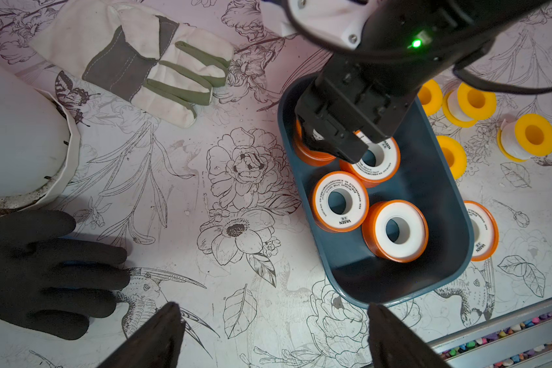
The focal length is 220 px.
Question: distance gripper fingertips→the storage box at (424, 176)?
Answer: 257 mm

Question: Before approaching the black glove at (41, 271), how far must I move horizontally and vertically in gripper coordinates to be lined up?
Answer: 258 mm to the left and 93 mm down

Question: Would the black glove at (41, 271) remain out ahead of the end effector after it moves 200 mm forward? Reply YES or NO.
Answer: NO

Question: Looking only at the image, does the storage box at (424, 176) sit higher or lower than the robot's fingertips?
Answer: higher

